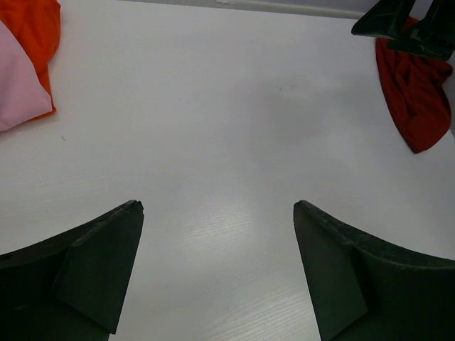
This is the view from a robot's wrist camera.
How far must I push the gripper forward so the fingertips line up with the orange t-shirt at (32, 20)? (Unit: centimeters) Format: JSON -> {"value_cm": 30.9}
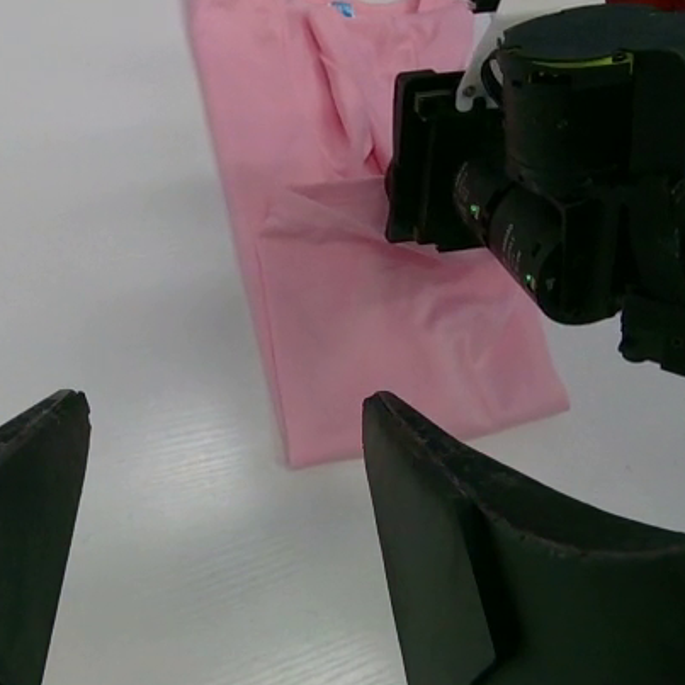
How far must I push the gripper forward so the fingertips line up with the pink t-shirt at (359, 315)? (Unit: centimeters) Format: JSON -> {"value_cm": 20.8}
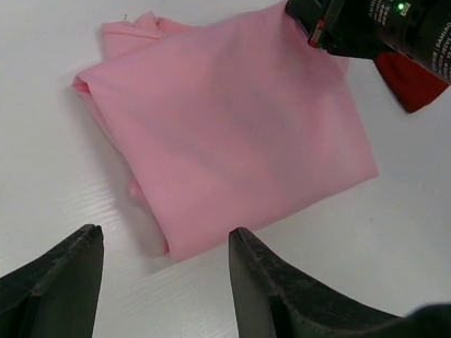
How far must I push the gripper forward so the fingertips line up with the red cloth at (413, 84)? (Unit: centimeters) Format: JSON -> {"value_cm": 31.3}
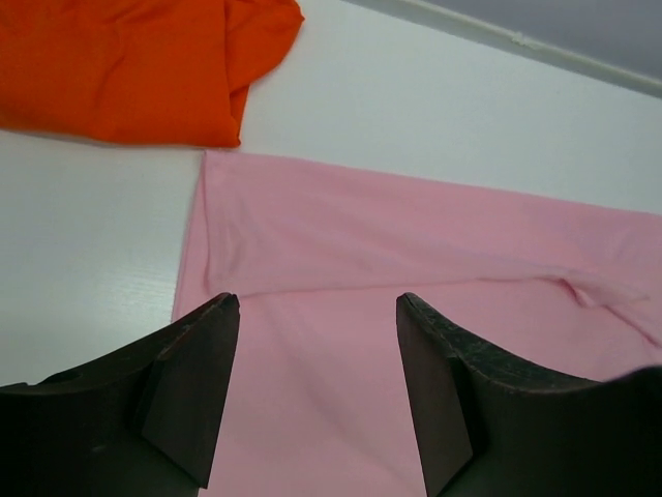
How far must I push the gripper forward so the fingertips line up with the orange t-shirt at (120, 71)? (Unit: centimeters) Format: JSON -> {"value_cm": 26.0}
